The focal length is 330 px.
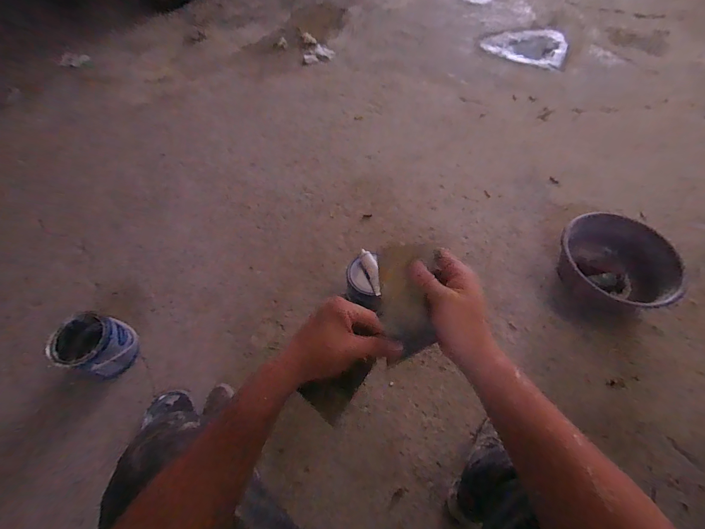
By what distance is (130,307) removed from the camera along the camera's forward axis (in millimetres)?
1115

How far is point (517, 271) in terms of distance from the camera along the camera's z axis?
1164mm

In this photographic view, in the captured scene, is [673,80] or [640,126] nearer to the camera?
[640,126]

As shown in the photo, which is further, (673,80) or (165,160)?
(673,80)

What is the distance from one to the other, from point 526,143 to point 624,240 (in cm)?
64.8

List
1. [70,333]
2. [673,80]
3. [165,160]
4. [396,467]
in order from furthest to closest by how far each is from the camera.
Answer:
[673,80] > [165,160] > [70,333] > [396,467]

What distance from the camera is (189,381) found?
1008mm

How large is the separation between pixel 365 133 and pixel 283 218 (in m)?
0.618

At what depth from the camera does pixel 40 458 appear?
93.9cm

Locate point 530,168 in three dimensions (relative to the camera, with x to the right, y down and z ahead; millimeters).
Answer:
(778, -418, 1439)

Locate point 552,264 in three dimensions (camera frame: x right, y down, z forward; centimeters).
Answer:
(69.9, -0.1, 115.1)

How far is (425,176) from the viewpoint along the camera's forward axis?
53.96 inches

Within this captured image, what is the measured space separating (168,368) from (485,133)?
1.584m

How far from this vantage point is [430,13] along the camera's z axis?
213.5cm

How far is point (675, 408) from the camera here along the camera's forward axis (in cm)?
97.4

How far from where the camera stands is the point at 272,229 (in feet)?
4.178

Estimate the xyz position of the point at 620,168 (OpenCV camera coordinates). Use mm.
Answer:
(1180, -421, 1448)

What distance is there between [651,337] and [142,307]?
5.413 feet

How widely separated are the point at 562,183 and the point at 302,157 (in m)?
1.131

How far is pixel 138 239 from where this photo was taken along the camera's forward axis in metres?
1.304

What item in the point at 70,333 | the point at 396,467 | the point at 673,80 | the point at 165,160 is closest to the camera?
the point at 396,467

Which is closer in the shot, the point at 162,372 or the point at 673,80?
the point at 162,372

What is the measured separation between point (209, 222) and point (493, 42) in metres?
1.925
